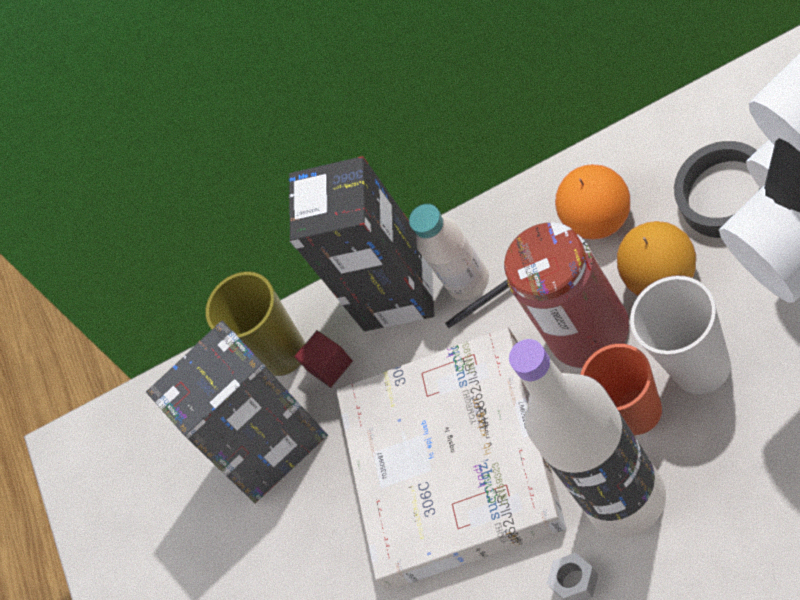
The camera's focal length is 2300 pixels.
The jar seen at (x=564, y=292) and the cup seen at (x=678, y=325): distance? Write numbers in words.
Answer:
Thirteen centimetres.
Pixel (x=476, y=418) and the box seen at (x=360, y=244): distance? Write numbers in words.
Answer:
Twenty centimetres.
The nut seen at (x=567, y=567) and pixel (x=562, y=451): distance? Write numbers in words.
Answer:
Nineteen centimetres.
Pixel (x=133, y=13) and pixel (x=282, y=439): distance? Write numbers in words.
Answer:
Fifty-three centimetres.
